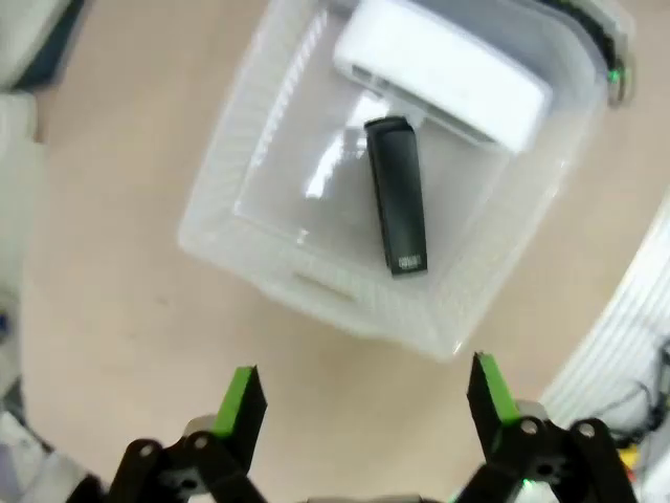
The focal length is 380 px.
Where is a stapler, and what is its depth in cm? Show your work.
Pixel: (398, 210)
Edge pixels: (388, 118), (410, 273)
Size in the image = sqrt((410 - 388)^2 + (273 - 118)^2) = 157 px
Physical size ≈ 11.8 cm
Depth = focal length * physical size / size in the image = 380 * 11.8 / 157 = 28.6 cm
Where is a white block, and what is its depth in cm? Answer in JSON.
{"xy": [445, 68], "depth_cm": 20.4}
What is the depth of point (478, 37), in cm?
20.5
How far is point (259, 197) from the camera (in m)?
0.309
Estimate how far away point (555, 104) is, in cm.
22.5
